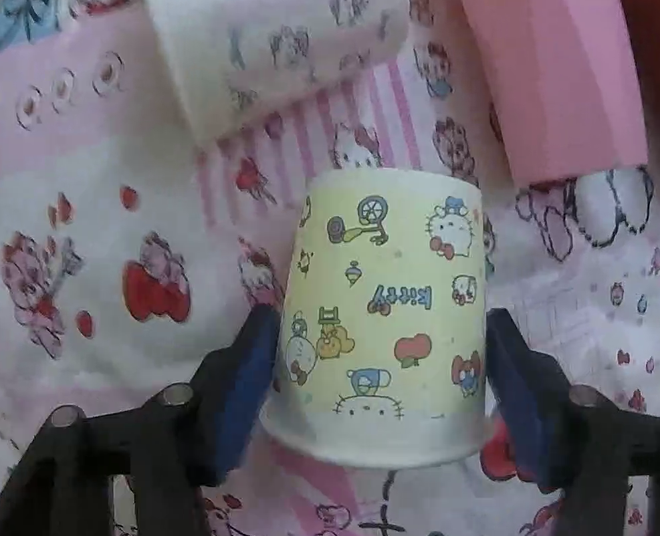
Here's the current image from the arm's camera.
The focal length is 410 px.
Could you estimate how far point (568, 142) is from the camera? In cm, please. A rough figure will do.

11 centimetres

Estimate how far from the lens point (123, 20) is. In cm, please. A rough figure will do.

13 centimetres

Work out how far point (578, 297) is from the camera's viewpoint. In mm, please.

151 millimetres

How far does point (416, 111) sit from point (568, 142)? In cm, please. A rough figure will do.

6 centimetres

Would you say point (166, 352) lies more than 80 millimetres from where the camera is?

Yes

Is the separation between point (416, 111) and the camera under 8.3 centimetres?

No

